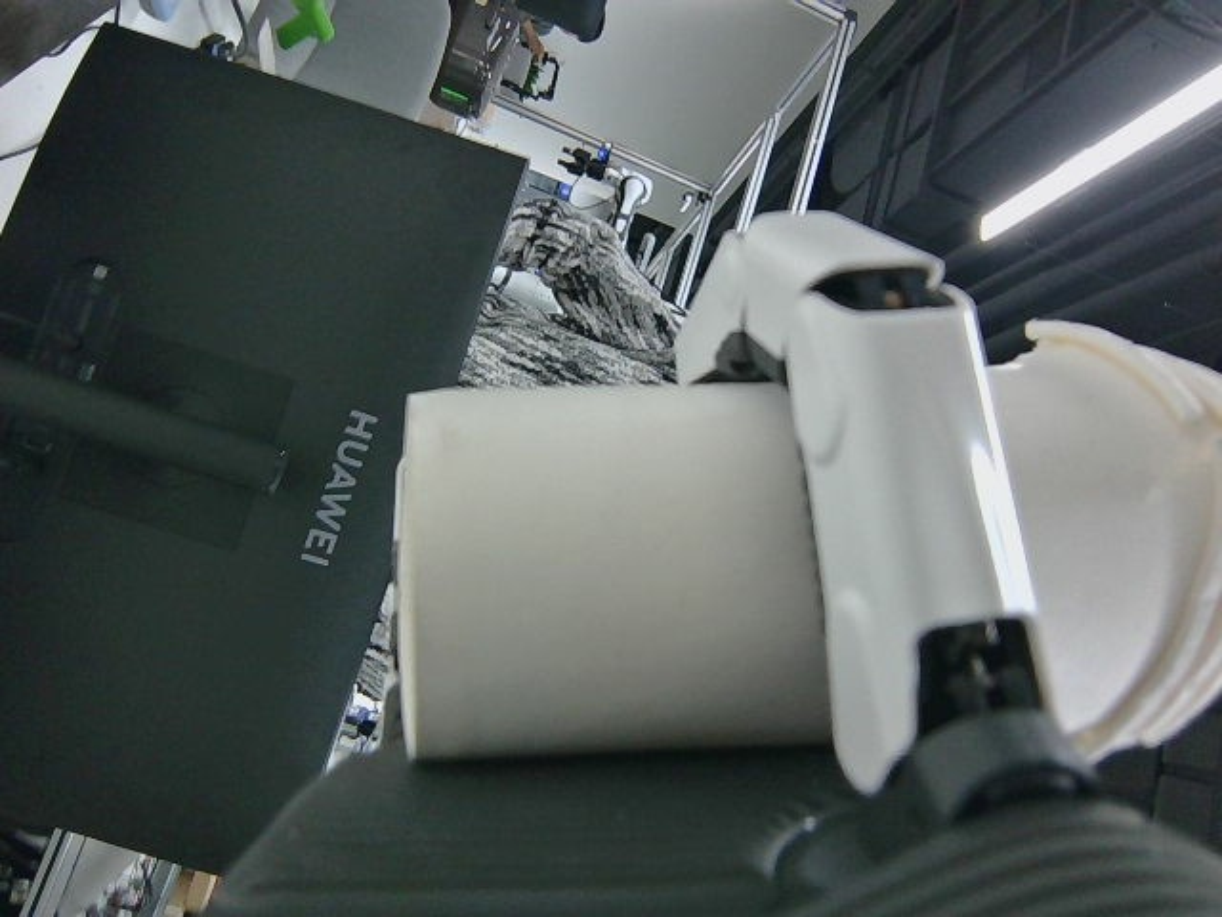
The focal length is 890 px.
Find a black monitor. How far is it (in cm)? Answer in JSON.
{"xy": [249, 256], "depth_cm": 59.5}
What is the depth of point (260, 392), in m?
0.585
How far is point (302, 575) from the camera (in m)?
0.579
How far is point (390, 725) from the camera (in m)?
0.141
